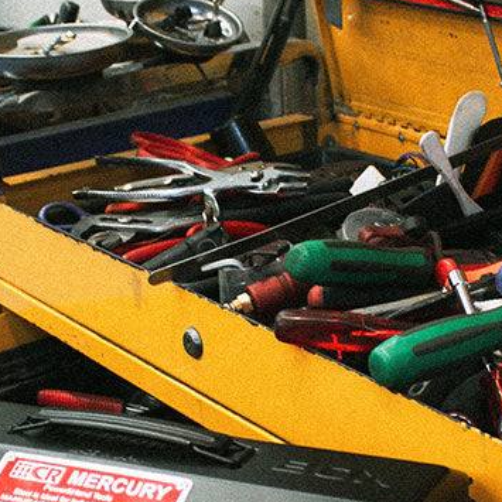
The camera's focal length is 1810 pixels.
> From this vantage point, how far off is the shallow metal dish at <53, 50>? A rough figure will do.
Approximately 165 cm.
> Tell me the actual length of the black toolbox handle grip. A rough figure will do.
around 14 cm
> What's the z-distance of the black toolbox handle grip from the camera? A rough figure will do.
About 106 cm from the camera.
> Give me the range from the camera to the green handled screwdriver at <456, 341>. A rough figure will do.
That's 104 cm.
